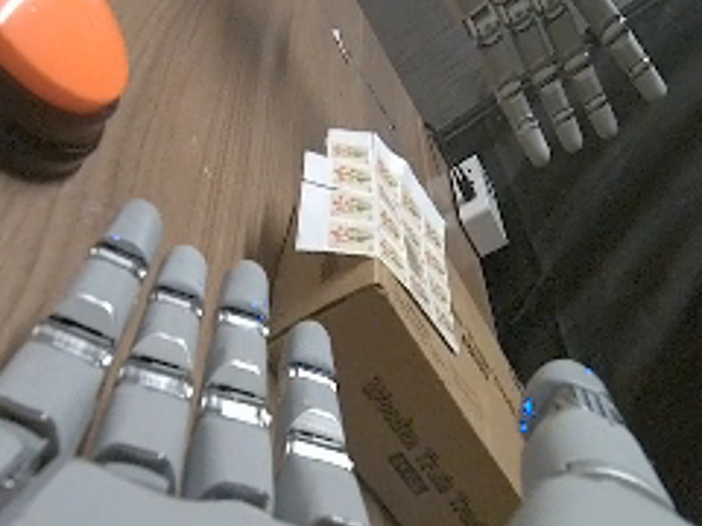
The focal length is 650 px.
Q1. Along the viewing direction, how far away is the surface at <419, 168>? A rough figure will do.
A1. Approximately 85 cm.

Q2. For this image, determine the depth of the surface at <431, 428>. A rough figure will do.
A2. Approximately 32 cm.

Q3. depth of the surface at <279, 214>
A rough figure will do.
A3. Approximately 40 cm.

